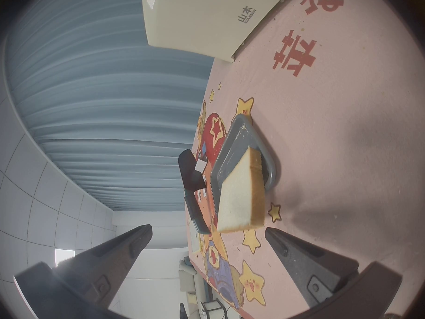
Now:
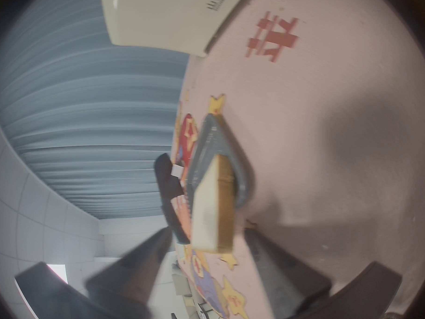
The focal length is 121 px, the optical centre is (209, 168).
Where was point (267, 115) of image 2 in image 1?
[292, 119]
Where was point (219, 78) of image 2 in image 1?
[248, 83]
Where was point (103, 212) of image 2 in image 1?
[117, 204]
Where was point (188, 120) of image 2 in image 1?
[213, 119]
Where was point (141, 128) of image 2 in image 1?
[159, 125]
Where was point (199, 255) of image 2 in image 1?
[217, 244]
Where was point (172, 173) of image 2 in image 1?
[195, 168]
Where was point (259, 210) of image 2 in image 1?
[283, 193]
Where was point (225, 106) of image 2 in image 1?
[253, 108]
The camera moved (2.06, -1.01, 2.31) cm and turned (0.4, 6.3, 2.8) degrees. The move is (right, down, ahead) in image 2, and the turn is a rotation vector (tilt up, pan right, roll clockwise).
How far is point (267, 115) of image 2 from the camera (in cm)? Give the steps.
Match in image 1: (292, 119)
Lens distortion: too large to triangulate
Depth by eye: about 7.3 cm
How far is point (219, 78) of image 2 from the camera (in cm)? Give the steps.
Match in image 1: (248, 83)
Lens distortion: too large to triangulate
Depth by eye: about 12.9 cm
